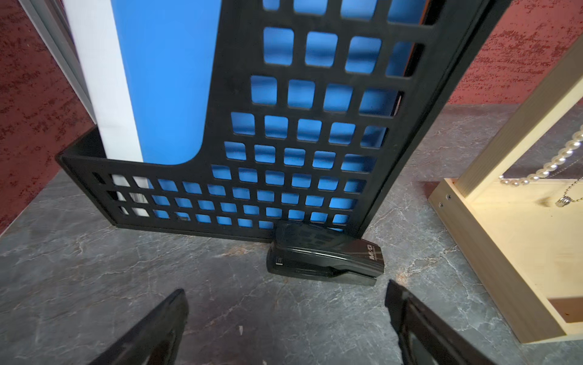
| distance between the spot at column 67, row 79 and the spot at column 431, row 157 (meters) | 0.620 |
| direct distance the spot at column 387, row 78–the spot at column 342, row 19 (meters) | 0.034 |
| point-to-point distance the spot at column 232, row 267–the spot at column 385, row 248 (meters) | 0.160 |
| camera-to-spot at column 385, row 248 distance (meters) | 0.221 |
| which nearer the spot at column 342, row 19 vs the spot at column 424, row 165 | spot at column 342, row 19 |
